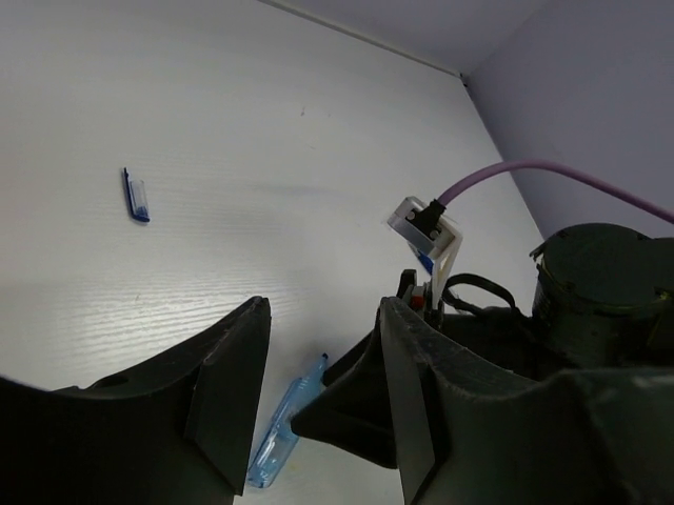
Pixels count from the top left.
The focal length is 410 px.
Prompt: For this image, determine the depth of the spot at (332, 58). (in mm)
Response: 589 mm

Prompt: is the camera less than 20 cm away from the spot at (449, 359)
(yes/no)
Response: yes

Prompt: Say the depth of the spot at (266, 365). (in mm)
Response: 326 mm

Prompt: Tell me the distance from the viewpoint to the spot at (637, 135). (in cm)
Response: 66.4 cm

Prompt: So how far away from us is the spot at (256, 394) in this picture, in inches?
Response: 5.0 in

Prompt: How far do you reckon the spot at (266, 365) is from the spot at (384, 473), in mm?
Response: 137 mm

